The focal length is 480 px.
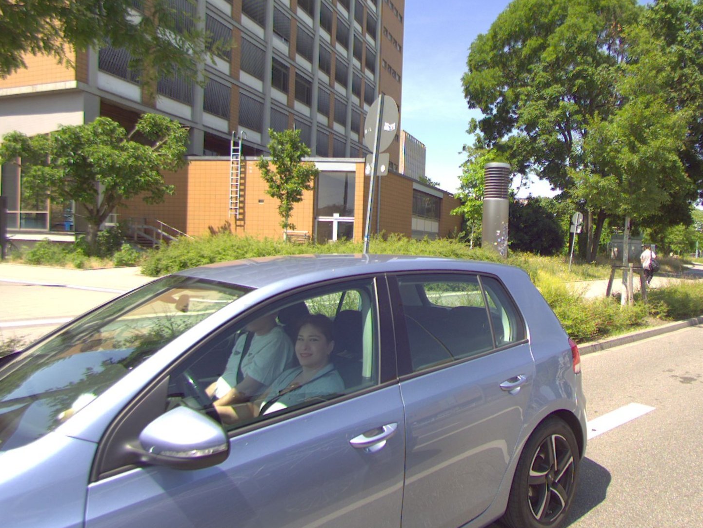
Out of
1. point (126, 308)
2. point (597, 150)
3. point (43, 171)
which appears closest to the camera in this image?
point (126, 308)

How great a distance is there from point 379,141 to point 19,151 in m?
20.0

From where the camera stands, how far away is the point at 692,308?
10.9m

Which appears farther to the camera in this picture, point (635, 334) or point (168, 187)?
point (168, 187)

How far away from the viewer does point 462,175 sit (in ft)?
70.9

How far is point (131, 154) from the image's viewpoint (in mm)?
20350

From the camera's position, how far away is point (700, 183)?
28806mm

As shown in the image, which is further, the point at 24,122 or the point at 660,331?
the point at 24,122

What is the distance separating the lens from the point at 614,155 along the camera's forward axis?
32.0ft

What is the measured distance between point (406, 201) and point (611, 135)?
1713 centimetres

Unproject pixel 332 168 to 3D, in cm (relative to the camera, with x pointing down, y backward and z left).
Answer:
(-430, -2268, 84)

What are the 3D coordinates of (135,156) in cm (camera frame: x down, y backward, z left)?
(-426, -2049, 876)

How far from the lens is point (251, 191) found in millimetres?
24117

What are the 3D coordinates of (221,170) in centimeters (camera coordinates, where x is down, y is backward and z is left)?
(-447, -2458, 641)

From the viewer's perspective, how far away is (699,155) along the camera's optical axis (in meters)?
30.0

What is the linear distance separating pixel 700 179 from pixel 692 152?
1802mm

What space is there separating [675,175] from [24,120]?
1332 inches

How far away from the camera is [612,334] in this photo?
7975mm

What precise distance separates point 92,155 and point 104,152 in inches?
18.0

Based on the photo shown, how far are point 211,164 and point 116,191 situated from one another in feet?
18.6

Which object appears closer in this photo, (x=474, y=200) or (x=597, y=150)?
(x=597, y=150)

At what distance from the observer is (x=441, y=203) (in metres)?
33.0

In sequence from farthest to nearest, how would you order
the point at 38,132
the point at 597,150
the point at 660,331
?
the point at 38,132
the point at 597,150
the point at 660,331
